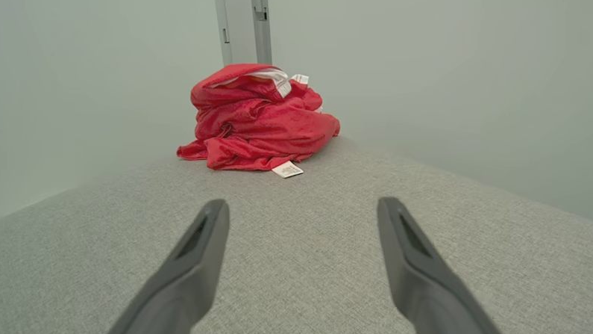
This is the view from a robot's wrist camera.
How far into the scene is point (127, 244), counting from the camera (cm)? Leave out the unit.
33.0
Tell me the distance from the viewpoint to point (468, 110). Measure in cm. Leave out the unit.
68.4
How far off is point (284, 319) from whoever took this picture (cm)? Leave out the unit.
24.1
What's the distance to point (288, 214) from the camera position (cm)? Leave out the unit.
35.3
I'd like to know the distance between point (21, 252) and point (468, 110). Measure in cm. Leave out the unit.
70.0
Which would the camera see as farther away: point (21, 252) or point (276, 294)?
point (21, 252)
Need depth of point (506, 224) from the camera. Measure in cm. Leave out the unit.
33.1
